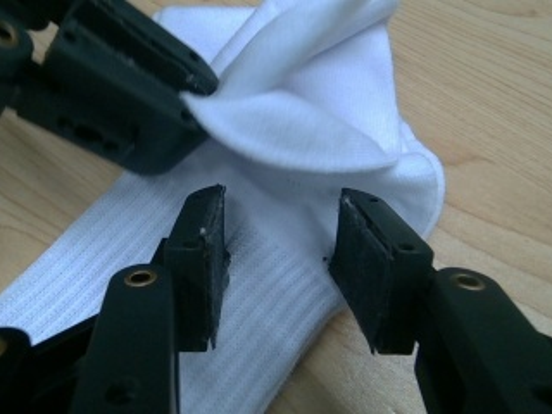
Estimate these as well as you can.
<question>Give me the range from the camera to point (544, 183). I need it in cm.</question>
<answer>13.3</answer>
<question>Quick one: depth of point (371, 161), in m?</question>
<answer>0.085</answer>
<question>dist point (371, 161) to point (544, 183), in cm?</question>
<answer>8.5</answer>
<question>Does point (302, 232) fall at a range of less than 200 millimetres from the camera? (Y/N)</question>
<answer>Y</answer>
